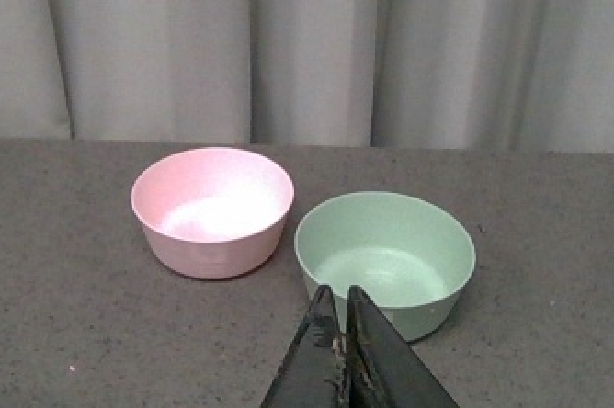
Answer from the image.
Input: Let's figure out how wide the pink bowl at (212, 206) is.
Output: around 0.112m
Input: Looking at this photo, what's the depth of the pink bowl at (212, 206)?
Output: around 0.590m
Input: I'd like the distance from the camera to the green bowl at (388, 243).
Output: around 0.539m
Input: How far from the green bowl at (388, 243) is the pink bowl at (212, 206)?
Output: around 0.144m
